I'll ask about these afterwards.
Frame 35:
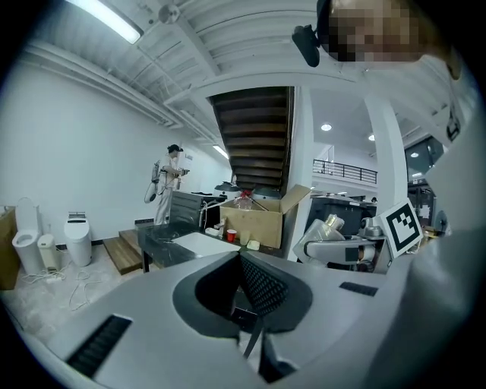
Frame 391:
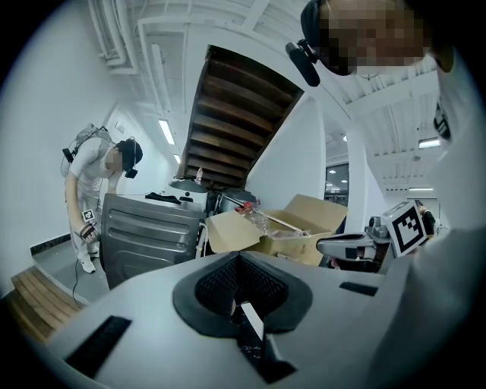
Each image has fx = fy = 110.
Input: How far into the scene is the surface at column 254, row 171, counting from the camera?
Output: Around 2.49 m
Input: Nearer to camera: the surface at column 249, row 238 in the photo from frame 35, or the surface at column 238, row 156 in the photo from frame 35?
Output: The surface at column 249, row 238 in the photo from frame 35
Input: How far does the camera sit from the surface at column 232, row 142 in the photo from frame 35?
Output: Around 2.29 m
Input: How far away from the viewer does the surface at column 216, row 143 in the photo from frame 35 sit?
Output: Around 3.34 m
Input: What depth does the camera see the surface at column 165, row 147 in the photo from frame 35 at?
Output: Around 2.35 m
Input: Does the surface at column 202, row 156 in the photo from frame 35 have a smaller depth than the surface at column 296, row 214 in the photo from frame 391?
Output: Nope
